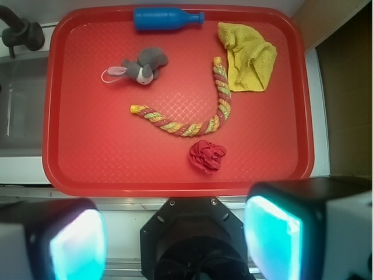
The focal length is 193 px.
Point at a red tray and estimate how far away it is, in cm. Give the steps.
Location: (88, 158)
Opposite edges: (45, 102), (308, 100)
Apparent size = sqrt((308 - 45)^2 + (102 - 100)^2) = 263 px
True size ≈ 41.0 cm
Depth = focal length * true size / apparent size = 193 * 41.0 / 263 = 30.1 cm
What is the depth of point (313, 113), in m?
0.31
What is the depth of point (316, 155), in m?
0.31
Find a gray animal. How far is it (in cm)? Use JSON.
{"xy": [140, 66], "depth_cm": 27.5}
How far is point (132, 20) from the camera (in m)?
0.31
